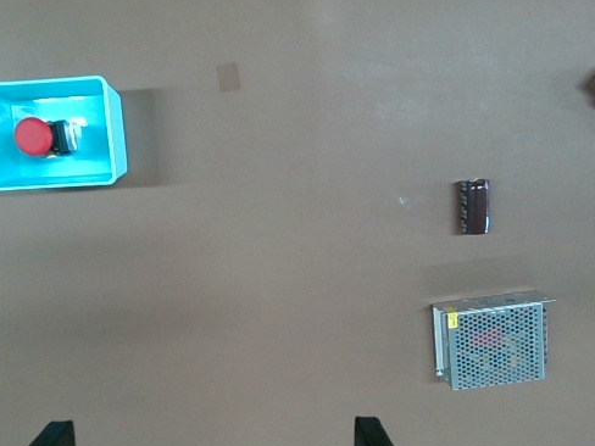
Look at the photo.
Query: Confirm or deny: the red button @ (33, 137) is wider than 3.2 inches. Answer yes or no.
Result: No.
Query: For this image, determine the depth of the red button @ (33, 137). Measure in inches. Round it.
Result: About 19 inches.
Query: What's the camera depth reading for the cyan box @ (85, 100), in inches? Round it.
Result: About 21 inches.
